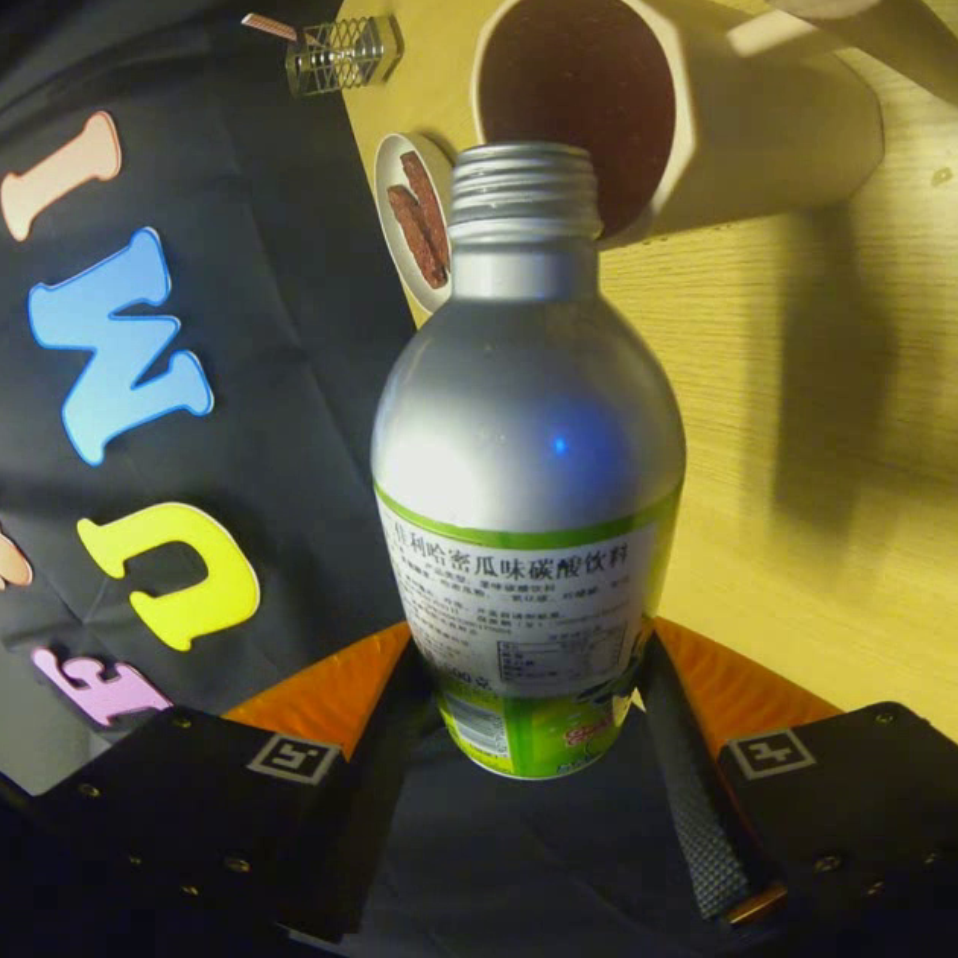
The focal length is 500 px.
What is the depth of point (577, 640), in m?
0.092
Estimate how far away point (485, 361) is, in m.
0.079
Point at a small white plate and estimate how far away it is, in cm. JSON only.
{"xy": [402, 142], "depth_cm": 37.6}
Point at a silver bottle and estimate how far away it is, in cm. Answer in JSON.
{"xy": [529, 420], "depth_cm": 7.6}
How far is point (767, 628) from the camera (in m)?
0.315
